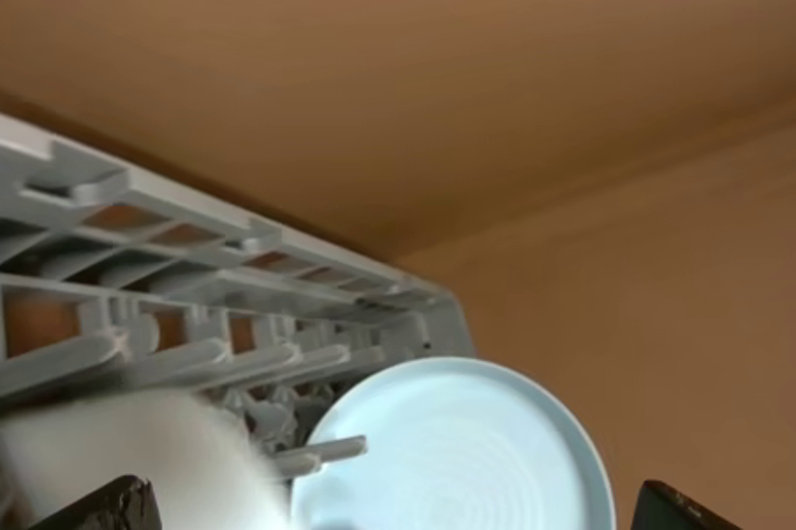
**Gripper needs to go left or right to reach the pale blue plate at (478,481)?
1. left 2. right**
2. right

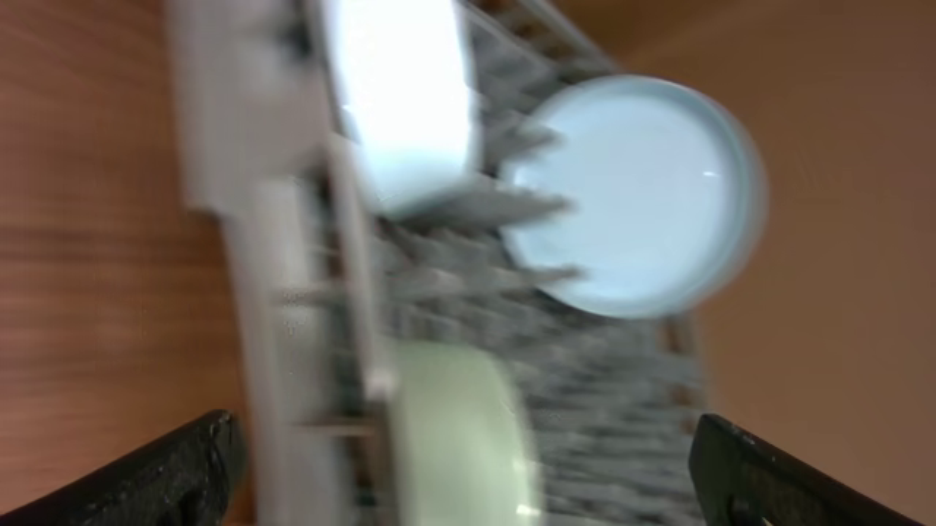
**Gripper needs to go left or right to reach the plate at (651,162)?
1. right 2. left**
1. right

